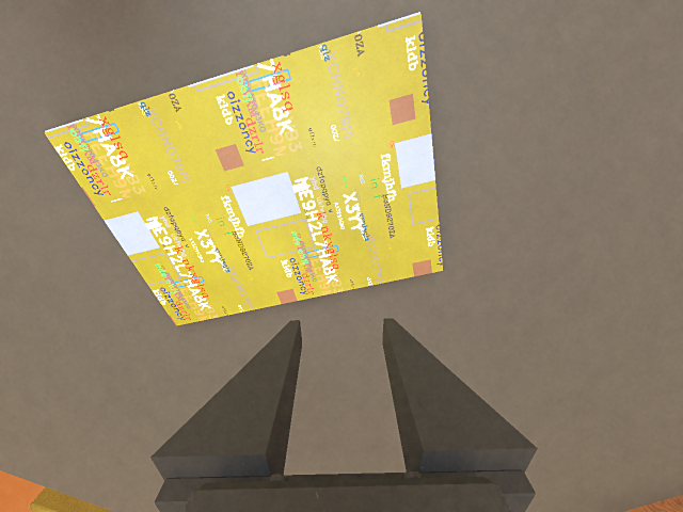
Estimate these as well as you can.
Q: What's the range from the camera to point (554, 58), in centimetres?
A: About 14.1 centimeters
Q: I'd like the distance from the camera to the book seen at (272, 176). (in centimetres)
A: About 16.0 centimeters
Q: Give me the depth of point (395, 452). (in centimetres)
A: About 31.2 centimeters
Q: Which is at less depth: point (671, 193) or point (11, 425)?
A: Point (671, 193)
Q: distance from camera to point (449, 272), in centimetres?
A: About 20.1 centimeters
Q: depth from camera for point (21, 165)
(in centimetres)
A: About 16.7 centimeters
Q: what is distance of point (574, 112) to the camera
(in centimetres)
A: About 15.3 centimeters
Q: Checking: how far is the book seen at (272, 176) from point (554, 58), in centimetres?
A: About 17.3 centimeters
